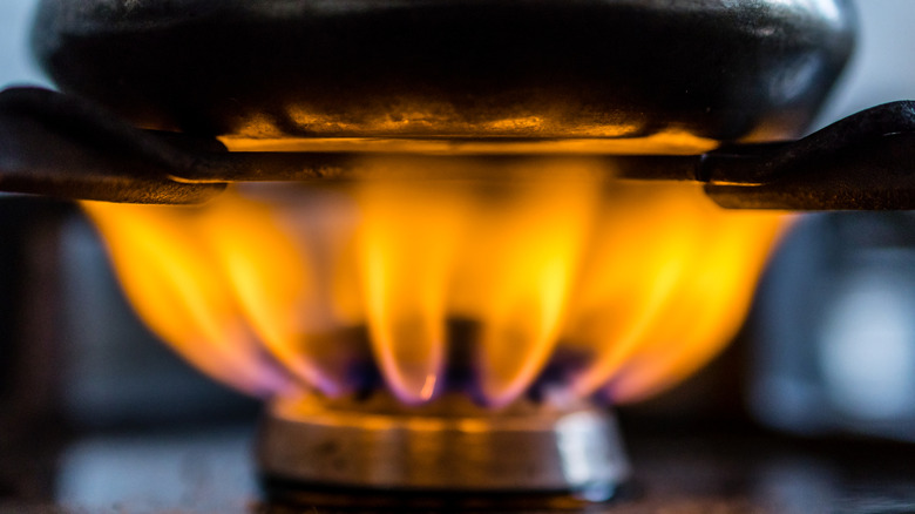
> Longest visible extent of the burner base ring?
Approximately 4.8 centimetres
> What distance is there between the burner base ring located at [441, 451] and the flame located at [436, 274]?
Approximately 2.5 centimetres
